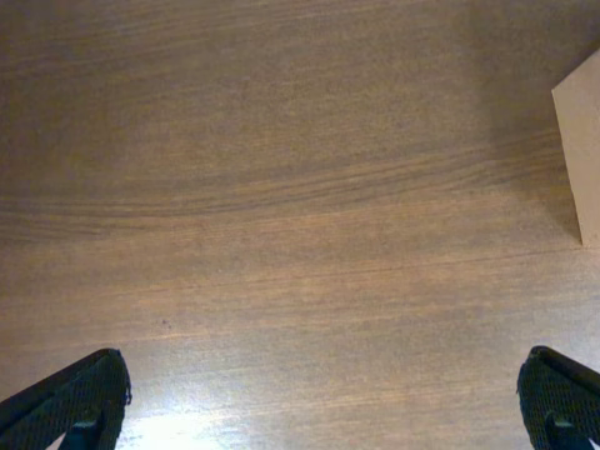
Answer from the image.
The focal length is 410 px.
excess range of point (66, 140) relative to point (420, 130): 6.6 centimetres
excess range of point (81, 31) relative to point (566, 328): 10.2 centimetres
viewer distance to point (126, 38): 40.2 centimetres
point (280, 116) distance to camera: 36.7 centimetres
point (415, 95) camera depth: 34.4 centimetres
